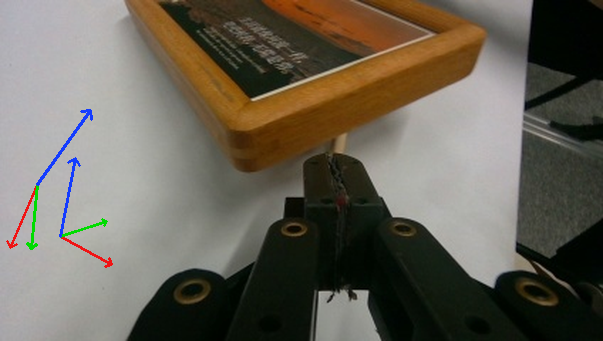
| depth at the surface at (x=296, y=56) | 13.1 centimeters. |
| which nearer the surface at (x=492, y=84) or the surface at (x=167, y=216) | The surface at (x=167, y=216). |
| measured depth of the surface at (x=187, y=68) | 12.5 centimeters. |
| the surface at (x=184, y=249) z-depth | 13.1 centimeters. |
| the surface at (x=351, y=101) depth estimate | 11.8 centimeters. |
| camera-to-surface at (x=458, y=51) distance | 13.4 centimeters. |
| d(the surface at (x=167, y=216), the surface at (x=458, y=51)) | 14.7 centimeters. |
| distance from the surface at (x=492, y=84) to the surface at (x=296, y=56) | 15.0 centimeters. |
